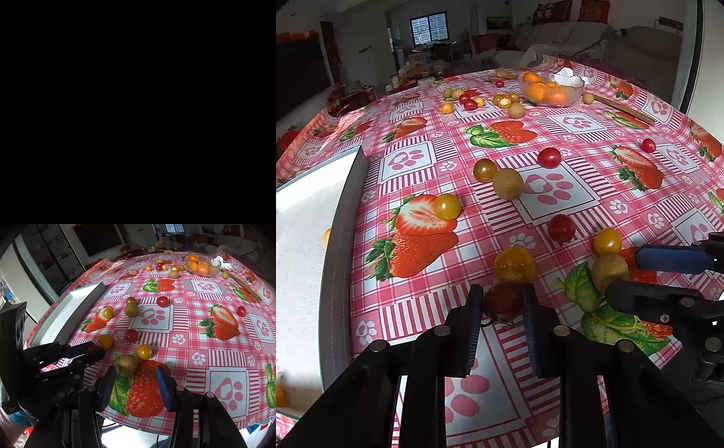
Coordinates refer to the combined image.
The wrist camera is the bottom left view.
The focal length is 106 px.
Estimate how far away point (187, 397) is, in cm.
6.0
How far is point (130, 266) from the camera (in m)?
0.442
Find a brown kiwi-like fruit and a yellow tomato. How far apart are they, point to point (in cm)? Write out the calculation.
Brown kiwi-like fruit: pixel (127, 365), depth ≈ 12.1 cm
Yellow tomato: pixel (143, 351), depth ≈ 13.1 cm
Difference across the image ≈ 2.5 cm
Depth difference = 13.1 - 12.1 = 1.0 cm
Total distance = √(difference across the image² + depth difference²) = √(2.5² + 1.0²) = 2.7 cm
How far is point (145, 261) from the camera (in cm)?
42.4
